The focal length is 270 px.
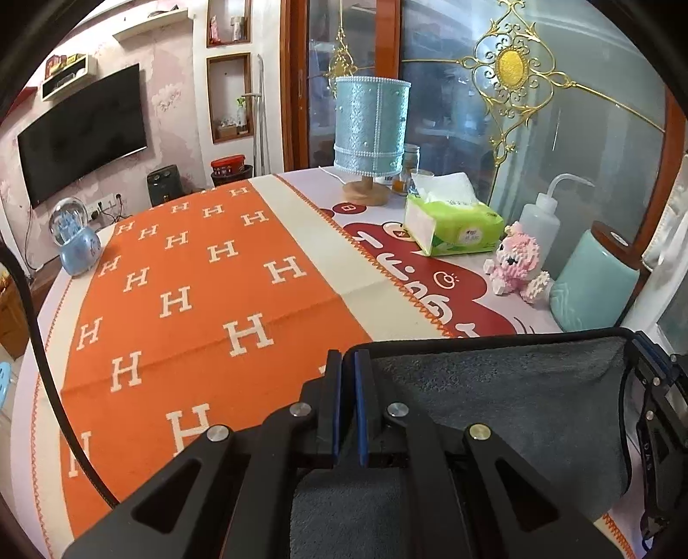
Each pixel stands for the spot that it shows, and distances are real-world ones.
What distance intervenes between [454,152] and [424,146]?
0.10 metres

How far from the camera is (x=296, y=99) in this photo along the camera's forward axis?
1046 millimetres

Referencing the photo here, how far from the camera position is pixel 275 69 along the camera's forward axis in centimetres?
109.7

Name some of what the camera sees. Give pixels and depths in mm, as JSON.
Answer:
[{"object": "counter", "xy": [387, 275], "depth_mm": 322}, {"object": "orange cloth", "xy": [194, 280], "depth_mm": 311}, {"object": "grey towel", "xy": [508, 404], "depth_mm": 170}]

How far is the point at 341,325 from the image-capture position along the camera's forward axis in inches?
10.36

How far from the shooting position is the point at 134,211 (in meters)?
1.40

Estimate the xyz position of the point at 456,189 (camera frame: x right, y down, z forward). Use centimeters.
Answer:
(17.7, -15.7, 36.3)

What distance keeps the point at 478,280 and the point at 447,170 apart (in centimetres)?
34.3

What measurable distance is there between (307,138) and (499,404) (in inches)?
54.22

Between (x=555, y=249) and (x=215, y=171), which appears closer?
(x=555, y=249)

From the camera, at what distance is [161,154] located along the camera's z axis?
1.30 meters

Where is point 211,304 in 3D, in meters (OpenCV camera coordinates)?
(-0.152, 0.015, 0.280)

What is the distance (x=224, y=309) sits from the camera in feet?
0.90

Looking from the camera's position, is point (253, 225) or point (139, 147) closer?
point (253, 225)

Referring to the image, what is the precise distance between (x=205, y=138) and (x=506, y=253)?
1.78 m

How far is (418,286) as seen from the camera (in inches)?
12.36

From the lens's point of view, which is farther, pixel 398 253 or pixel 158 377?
pixel 398 253

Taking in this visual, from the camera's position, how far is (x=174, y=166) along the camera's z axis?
1.28 meters
